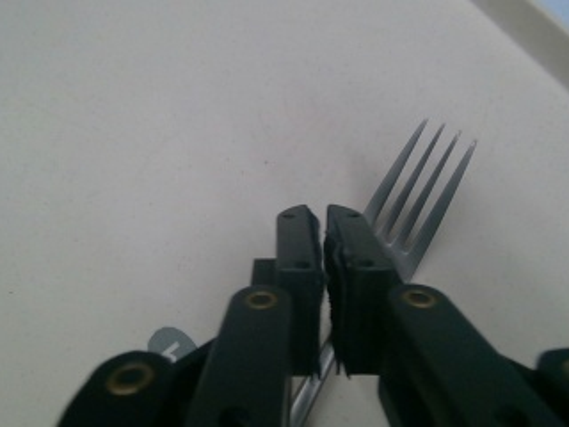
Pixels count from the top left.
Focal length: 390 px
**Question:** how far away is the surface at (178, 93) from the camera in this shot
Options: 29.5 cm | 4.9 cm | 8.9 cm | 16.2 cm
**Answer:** 16.2 cm

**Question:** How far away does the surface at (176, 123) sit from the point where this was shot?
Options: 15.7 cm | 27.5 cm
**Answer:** 15.7 cm

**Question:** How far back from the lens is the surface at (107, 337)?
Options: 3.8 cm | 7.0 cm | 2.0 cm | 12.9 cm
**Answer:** 12.9 cm

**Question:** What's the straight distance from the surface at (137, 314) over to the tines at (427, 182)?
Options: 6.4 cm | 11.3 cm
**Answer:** 11.3 cm

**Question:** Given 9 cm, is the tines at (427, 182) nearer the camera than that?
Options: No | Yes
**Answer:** No

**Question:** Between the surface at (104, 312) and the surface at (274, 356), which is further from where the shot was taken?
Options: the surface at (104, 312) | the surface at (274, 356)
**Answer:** the surface at (104, 312)

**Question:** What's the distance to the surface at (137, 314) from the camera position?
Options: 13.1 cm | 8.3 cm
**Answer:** 13.1 cm

